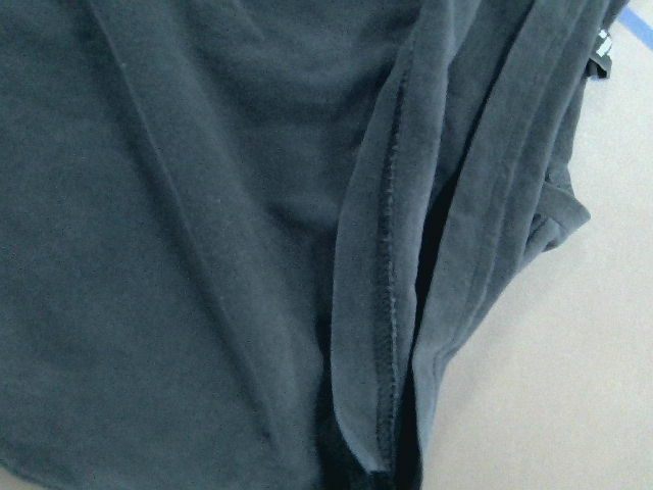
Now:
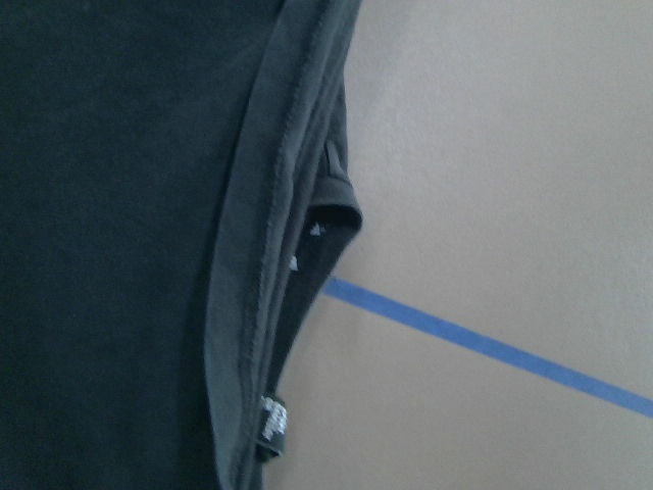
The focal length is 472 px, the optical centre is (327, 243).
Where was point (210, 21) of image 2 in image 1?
out of view
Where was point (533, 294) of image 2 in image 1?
out of view
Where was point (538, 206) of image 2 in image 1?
out of view
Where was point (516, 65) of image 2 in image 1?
out of view
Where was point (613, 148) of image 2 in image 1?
out of view
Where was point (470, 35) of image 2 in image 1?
out of view
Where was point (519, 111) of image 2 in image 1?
out of view
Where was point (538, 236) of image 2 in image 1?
out of view
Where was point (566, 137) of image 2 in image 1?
out of view
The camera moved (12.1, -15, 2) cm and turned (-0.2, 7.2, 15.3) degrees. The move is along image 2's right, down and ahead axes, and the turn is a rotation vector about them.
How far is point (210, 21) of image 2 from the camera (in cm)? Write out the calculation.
Same point in image 1: out of view, so can't triangulate
Depth by eye ≈ 23.1 cm
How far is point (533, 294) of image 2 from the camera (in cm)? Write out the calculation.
Same point in image 1: out of view, so can't triangulate
Depth by eye ≈ 27.3 cm
